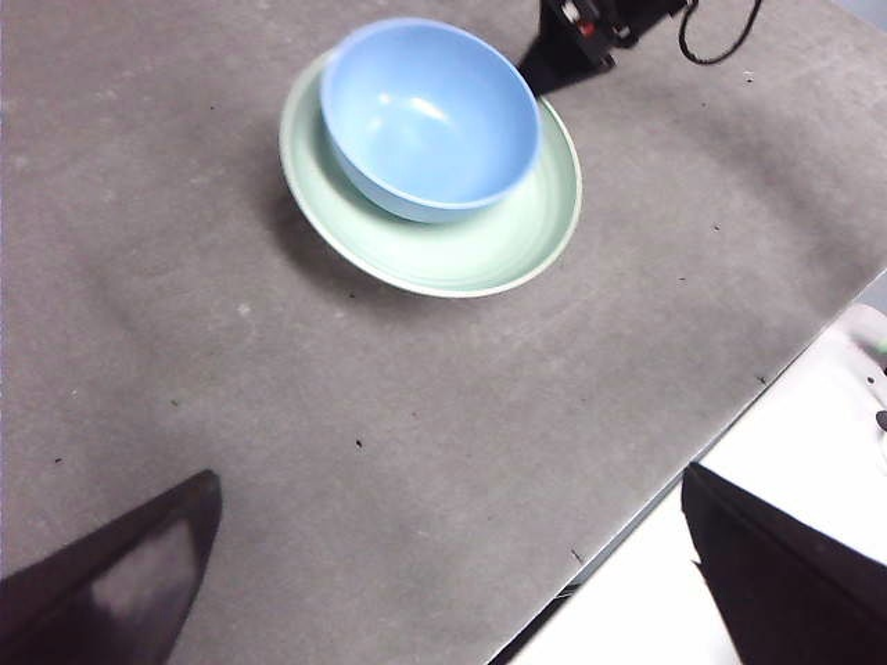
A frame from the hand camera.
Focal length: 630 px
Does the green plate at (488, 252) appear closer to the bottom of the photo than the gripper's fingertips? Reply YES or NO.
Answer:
NO.
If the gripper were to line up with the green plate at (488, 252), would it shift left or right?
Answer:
Right.
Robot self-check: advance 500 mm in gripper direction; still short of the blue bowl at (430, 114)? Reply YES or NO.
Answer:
NO.
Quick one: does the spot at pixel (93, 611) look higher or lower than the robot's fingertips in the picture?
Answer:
Lower.
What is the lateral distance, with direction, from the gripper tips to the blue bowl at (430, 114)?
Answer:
Left by 0.019 m.
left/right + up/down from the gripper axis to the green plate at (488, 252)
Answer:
Right by 0.025 m, down by 0.037 m.
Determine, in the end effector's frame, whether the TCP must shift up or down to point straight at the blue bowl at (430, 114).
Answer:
Up.
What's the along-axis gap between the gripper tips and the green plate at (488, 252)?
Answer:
0.357 m.
